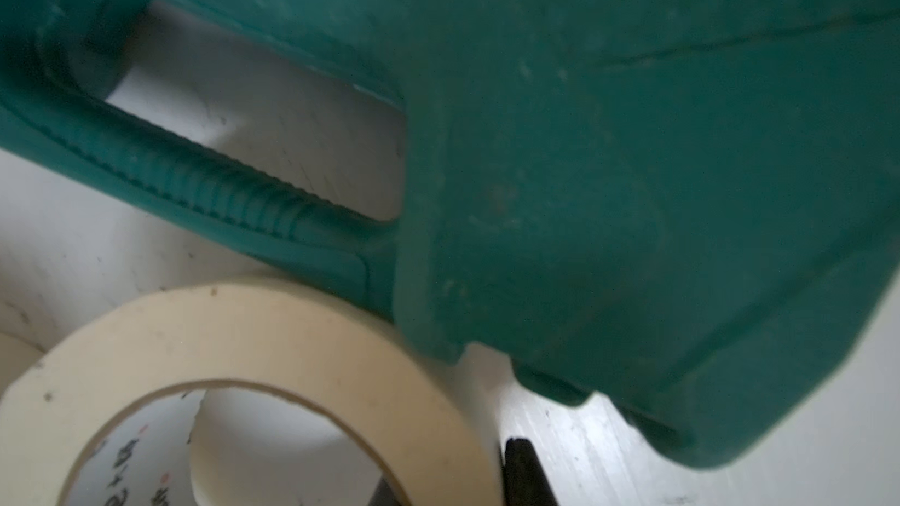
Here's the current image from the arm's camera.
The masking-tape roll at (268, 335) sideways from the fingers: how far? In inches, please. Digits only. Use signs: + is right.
-1.5
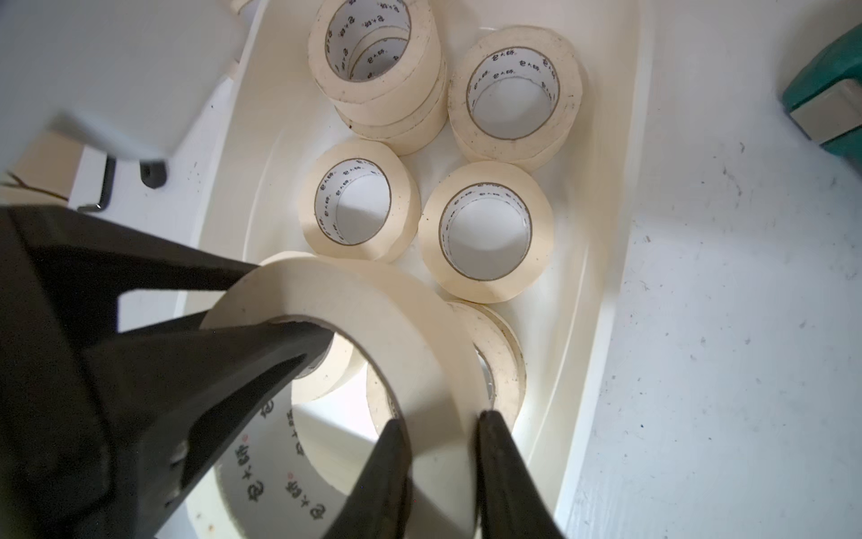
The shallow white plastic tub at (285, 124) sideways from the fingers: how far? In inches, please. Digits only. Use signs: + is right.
-6.4
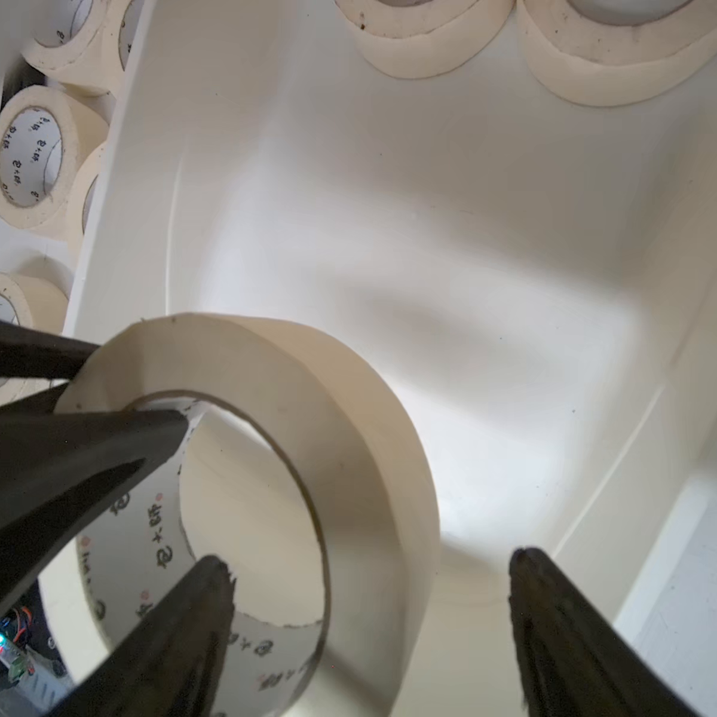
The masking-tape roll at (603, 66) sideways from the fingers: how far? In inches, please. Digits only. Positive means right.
4.6
